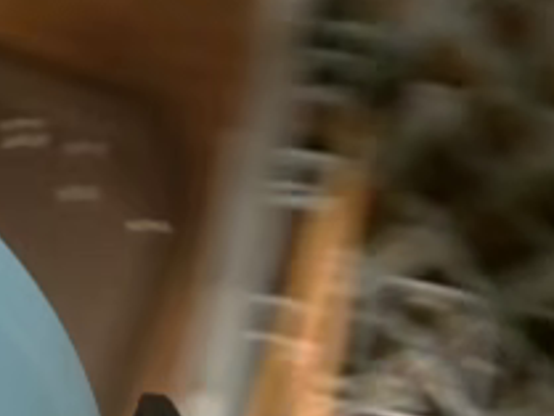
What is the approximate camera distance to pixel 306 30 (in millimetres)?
414

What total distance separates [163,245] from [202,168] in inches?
1.62

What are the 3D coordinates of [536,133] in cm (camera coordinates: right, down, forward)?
(11.4, -3.5, 41.6)

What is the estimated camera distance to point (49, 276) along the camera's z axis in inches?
14.80

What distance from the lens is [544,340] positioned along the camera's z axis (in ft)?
1.279

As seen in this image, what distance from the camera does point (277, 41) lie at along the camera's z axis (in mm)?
324

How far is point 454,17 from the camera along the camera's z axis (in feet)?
1.403

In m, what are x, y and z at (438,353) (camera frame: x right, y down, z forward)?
(0.065, 0.060, 0.381)

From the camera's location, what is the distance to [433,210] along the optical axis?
15.71 inches

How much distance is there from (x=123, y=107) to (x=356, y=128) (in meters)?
0.108

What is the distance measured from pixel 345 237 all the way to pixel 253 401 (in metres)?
0.081

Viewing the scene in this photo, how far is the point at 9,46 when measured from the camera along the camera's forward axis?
40.6 cm

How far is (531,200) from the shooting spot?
1.336 ft

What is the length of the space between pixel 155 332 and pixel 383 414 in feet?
0.327

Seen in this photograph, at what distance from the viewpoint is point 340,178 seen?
39.0 cm

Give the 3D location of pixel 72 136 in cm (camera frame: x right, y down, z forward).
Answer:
(-9.6, -3.4, 39.4)

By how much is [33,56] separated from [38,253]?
99 millimetres

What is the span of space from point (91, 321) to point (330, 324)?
102mm
